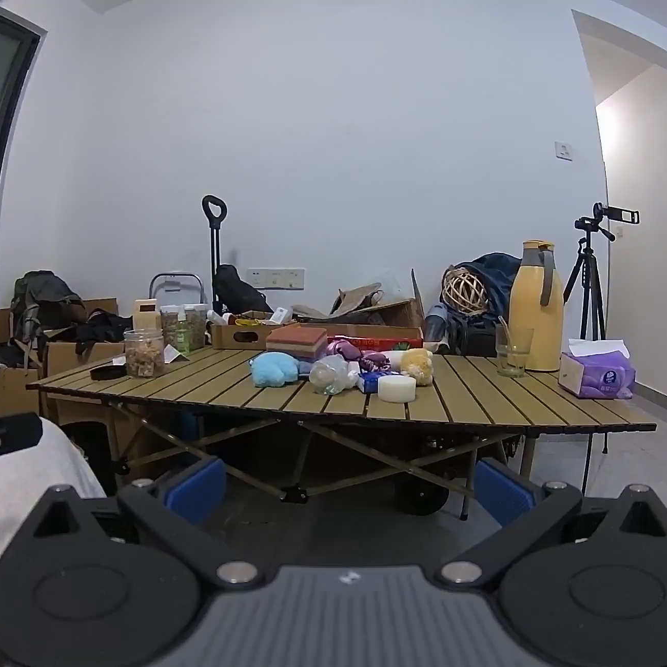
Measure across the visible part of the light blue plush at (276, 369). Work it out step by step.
Physical size ≈ 8.2 cm
Edge pixels: (251, 369), (298, 369)
Size in the image = 298 − 251 = 47 px
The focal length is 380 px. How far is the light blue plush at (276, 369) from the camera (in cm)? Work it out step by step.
Depth = focal length × physical size ÷ size in the image = 380 × 8.2 ÷ 47 = 66.3 cm
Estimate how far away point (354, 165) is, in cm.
145.2
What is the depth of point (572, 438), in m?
1.648
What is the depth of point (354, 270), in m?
1.546
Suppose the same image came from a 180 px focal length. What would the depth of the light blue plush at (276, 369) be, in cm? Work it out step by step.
Depth = focal length × physical size ÷ size in the image = 180 × 8.2 ÷ 47 = 31.4 cm
